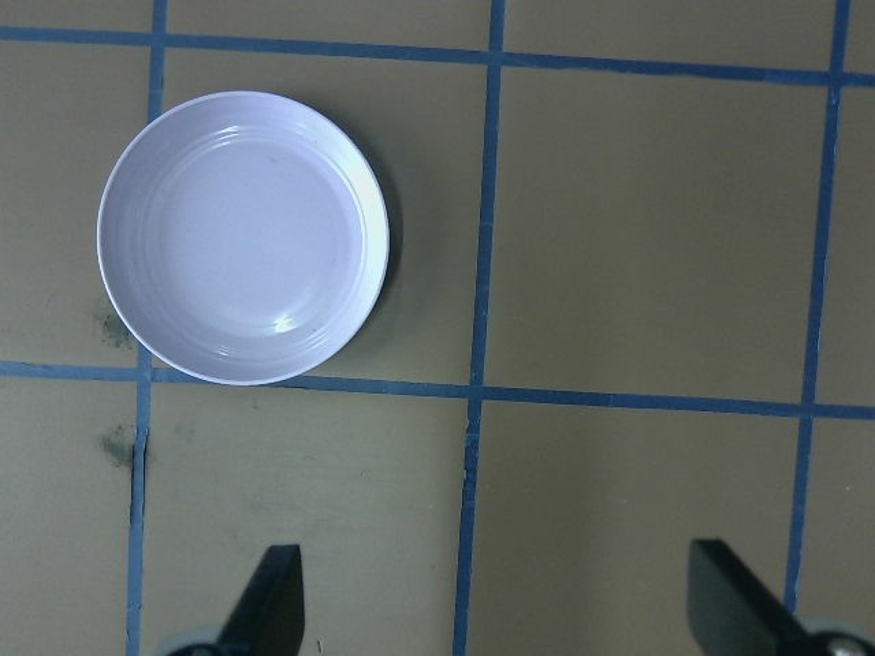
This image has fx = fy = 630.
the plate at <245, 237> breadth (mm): 197
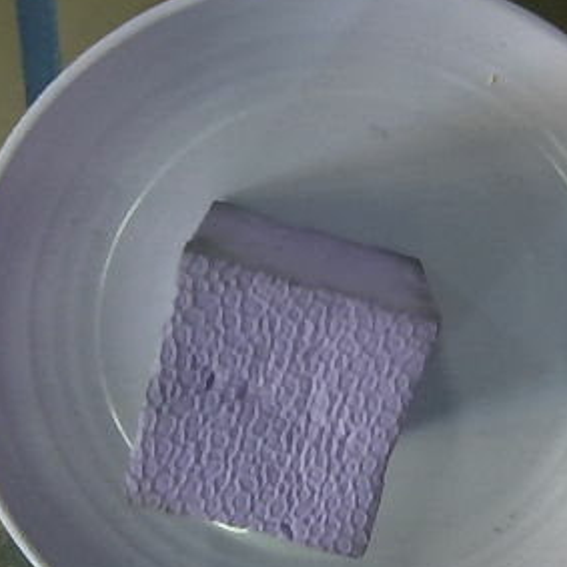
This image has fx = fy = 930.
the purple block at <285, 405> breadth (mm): 54
